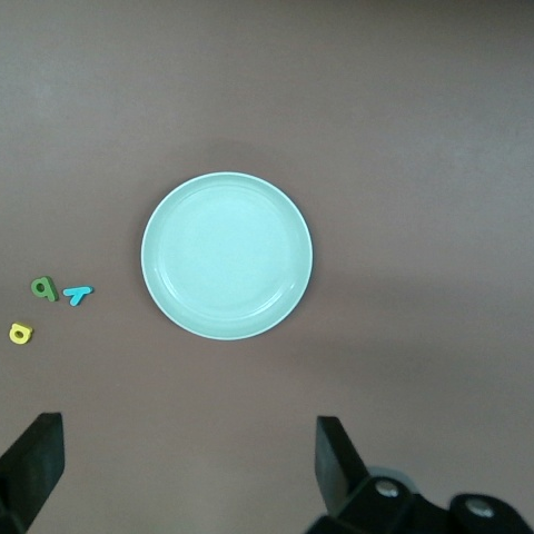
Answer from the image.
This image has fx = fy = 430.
> State the up/down offset of the green plate at pixel (227,255) from the gripper's pointing line in the gripper's frame. Round it.
3 centimeters up
> For the next grasp on the green plate at pixel (227,255), shift left or shift right?
right
> how far in front of the tool tip is the green plate at pixel (227,255), along the approach
Round it.
approx. 36 centimeters
